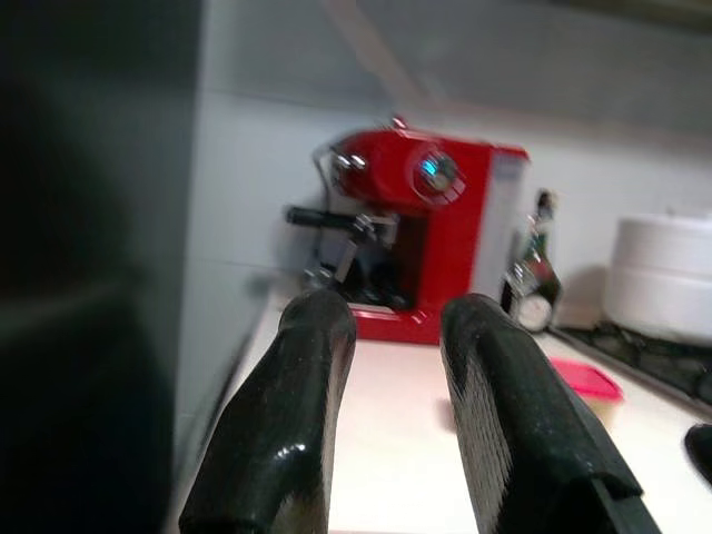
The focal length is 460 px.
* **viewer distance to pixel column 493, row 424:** 6.6 centimeters.
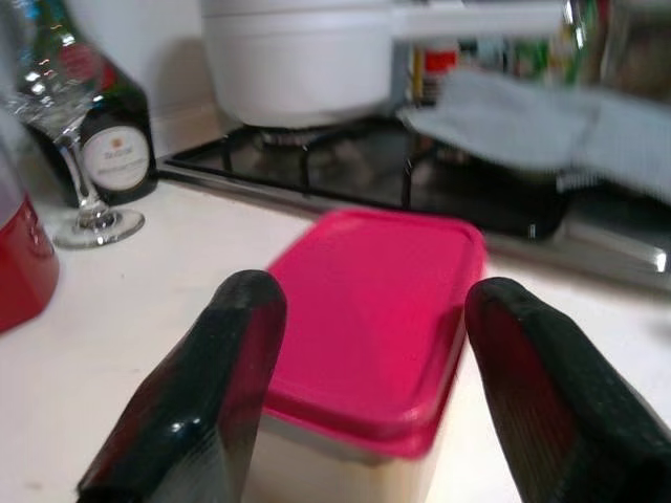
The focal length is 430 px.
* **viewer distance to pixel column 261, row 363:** 8.4 centimeters.
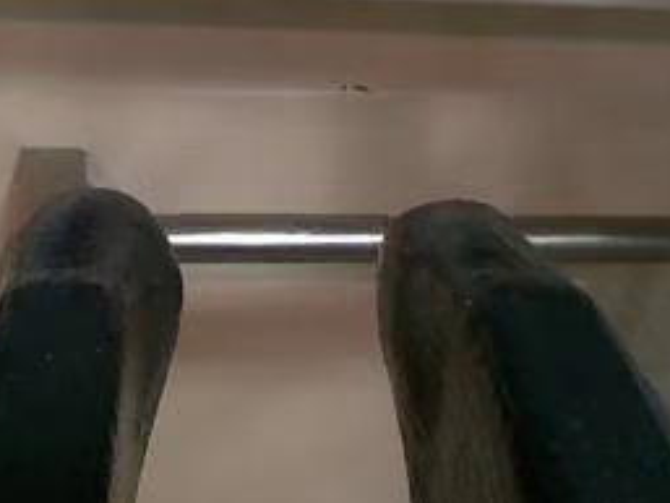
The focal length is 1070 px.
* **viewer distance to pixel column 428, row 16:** 21.8 centimeters.
